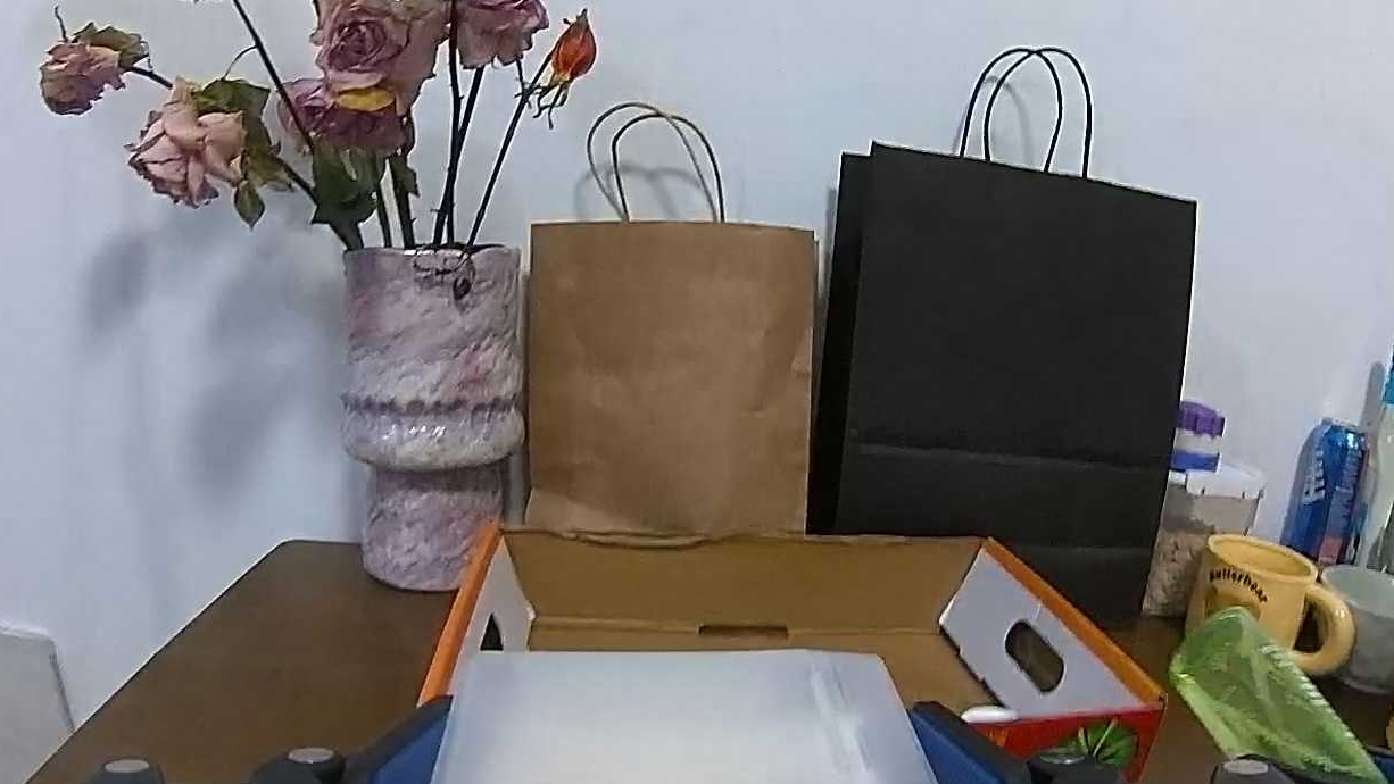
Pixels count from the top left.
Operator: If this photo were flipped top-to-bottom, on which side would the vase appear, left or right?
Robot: left
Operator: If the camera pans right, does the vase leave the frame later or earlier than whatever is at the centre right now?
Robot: earlier
